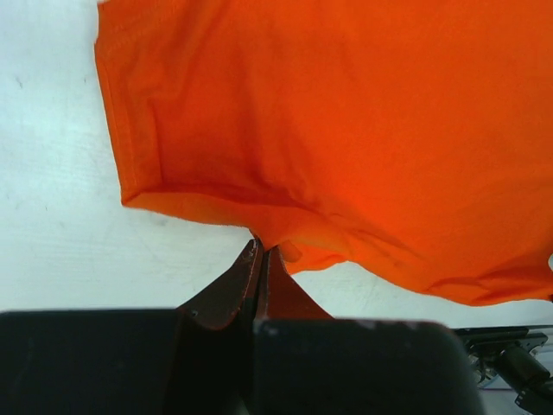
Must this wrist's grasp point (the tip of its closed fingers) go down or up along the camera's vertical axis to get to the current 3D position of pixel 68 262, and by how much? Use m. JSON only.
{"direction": "down", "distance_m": 0.025}

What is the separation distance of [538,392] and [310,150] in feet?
1.755

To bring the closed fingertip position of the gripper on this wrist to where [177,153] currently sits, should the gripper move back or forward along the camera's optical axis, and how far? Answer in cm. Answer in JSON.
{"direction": "forward", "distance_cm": 11.2}

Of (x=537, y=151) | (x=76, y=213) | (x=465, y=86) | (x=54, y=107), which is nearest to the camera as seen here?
(x=54, y=107)

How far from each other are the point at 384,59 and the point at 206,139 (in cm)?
15.4

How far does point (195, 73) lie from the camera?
238 mm

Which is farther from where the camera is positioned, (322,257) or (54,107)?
(322,257)

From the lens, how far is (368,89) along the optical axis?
27.7 centimetres

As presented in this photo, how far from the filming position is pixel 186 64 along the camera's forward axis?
0.232 m

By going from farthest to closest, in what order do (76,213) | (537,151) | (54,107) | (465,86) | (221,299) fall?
(537,151)
(465,86)
(76,213)
(54,107)
(221,299)

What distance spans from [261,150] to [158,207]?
93mm

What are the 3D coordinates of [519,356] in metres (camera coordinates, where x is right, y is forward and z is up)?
(0.406, 0.556, -0.240)

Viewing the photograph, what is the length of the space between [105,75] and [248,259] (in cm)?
17.6

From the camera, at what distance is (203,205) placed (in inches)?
10.62

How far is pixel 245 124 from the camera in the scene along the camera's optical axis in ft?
0.864

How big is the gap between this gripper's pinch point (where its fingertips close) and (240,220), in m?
0.134

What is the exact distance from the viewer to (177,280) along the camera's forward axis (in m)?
0.321

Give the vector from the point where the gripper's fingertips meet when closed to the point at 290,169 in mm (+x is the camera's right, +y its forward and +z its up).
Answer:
(19, 138, 52)

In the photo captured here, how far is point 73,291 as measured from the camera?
0.965 feet

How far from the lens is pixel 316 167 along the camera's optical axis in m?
0.296

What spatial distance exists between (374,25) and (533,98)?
18.5 cm

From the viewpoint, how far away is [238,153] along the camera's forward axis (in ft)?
0.893

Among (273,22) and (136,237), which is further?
(136,237)

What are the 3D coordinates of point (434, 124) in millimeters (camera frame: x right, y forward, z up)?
(146, 308, 80)

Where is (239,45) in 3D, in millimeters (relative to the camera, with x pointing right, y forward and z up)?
(-24, 236, 116)

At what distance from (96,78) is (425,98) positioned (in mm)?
259
